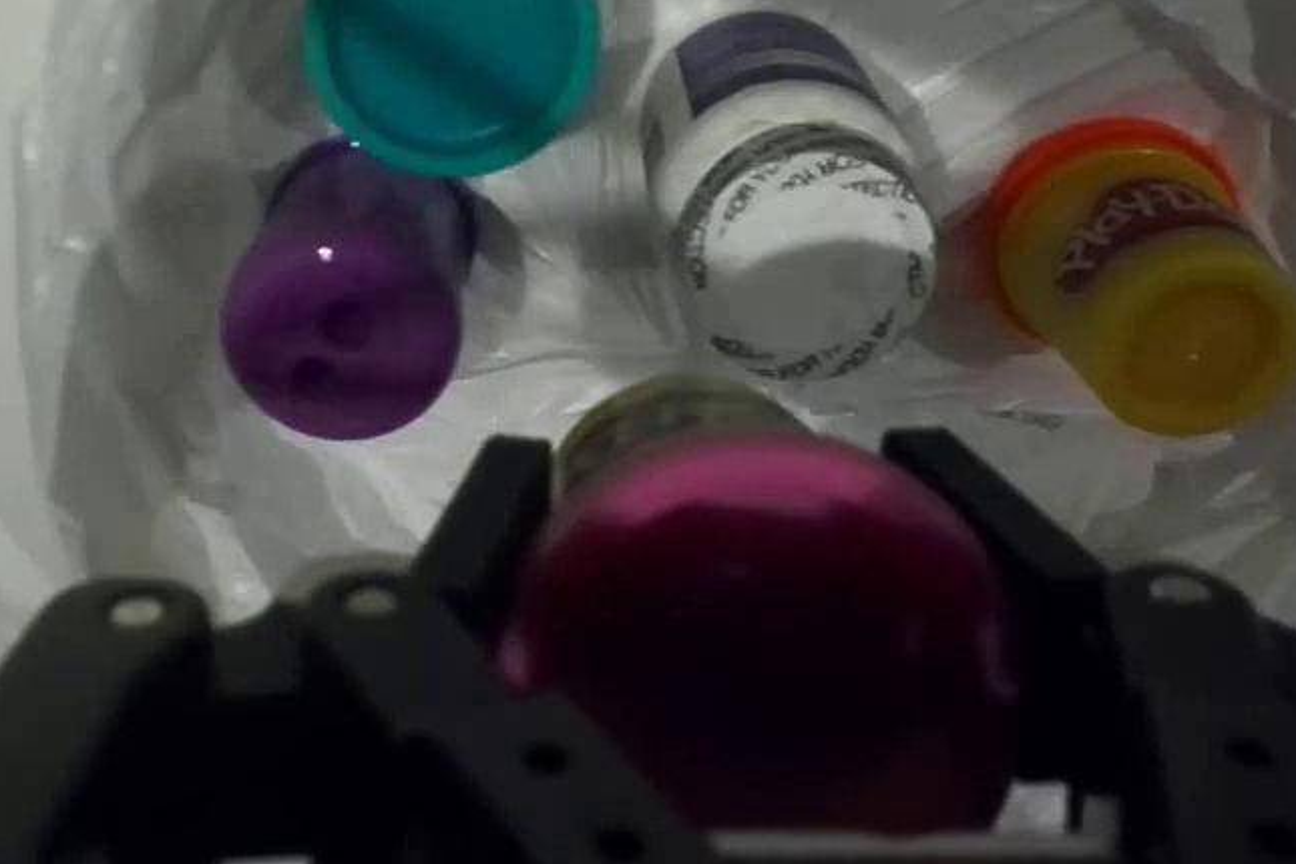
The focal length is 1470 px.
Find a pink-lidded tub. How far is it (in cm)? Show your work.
Position in the image: (762, 633)
Edges: (509, 626), (1007, 637)
Span in the image = √((1007 − 509)² + (637 − 626)²) = 498 px
True span ≈ 4.6 cm
Depth = focal length × true span / span in the image = 1470 × 4.6 / 498 = 13.6 cm
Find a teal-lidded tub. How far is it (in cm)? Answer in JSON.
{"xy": [459, 21], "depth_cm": 25.1}
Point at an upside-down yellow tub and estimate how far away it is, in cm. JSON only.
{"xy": [1156, 276], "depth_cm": 26.1}
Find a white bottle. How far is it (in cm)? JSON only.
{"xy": [792, 216], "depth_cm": 22.9}
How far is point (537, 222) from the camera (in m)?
0.317
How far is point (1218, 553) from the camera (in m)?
0.319
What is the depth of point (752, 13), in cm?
28.8
